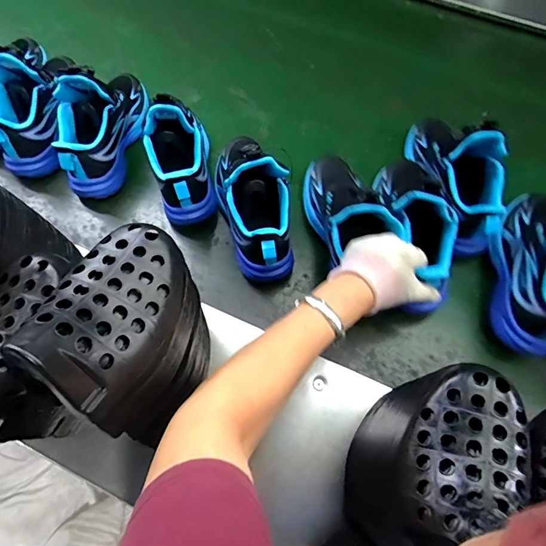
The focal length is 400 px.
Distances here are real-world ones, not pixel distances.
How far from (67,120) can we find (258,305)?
394 millimetres

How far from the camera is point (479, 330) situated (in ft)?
1.840

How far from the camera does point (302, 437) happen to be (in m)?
0.471

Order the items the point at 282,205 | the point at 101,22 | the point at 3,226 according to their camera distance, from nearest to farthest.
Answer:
the point at 3,226 → the point at 282,205 → the point at 101,22

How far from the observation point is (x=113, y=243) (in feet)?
1.082

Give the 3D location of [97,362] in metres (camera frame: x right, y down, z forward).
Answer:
(-0.123, 0.063, 0.283)

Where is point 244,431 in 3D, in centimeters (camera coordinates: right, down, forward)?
(-2.1, 11.6, 29.5)

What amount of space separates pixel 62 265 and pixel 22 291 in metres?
0.038

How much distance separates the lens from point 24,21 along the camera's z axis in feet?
2.892

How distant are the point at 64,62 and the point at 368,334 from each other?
689 mm

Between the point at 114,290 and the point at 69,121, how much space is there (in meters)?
0.418

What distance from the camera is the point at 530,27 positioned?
0.839 meters

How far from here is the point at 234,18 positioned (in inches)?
33.21

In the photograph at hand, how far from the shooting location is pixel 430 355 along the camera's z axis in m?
0.539

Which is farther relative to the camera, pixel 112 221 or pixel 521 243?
pixel 112 221

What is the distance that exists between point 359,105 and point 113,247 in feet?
1.766

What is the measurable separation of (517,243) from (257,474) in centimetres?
44.0

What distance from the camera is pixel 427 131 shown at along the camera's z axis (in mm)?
642

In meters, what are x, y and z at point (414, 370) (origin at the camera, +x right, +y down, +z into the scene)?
(0.185, 0.127, 0.529)

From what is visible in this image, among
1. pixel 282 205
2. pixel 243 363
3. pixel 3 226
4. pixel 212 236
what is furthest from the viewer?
pixel 212 236

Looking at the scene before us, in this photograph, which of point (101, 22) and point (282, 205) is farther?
point (101, 22)

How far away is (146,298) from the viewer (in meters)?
0.318
